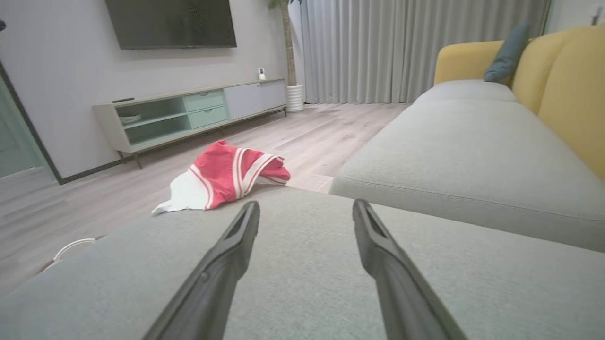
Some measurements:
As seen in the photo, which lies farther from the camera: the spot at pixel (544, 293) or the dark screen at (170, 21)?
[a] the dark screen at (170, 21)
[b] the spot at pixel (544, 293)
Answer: a
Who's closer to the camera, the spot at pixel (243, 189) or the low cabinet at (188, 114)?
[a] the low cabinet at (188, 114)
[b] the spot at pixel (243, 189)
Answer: b
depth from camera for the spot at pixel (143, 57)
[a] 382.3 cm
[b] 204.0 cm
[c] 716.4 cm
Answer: b
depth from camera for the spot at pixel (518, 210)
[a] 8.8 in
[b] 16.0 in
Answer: b
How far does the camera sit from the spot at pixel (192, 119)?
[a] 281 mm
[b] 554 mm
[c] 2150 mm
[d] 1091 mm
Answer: c
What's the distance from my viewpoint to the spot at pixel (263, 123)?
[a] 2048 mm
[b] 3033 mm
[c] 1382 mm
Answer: b
